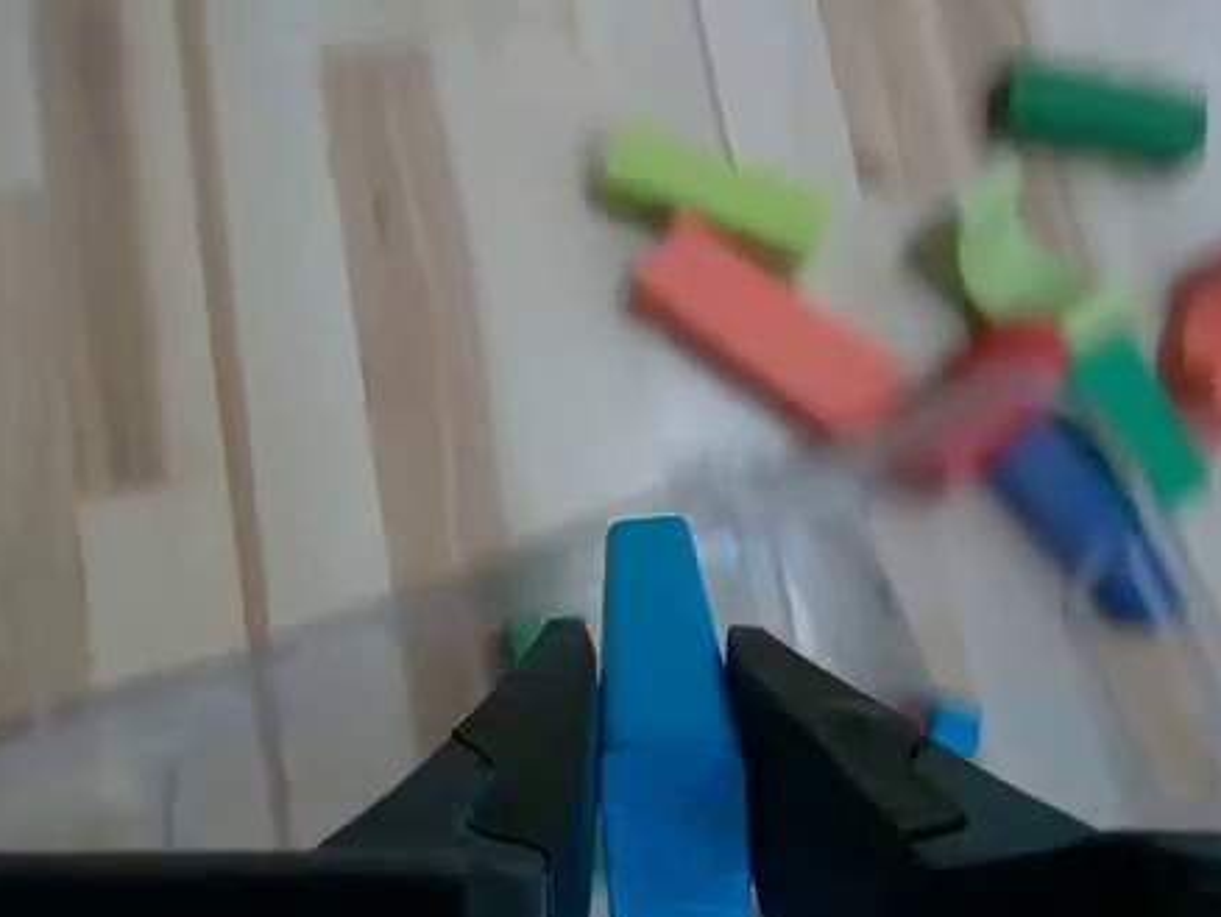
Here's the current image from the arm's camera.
The green bar at <1074, 110> — how wide is it in reality, in cm?
Answer:
Roughly 2.7cm.
At what distance from the camera does the green bar at <1074, 110> appear, in cm?
Answer:
Roughly 31.2cm.
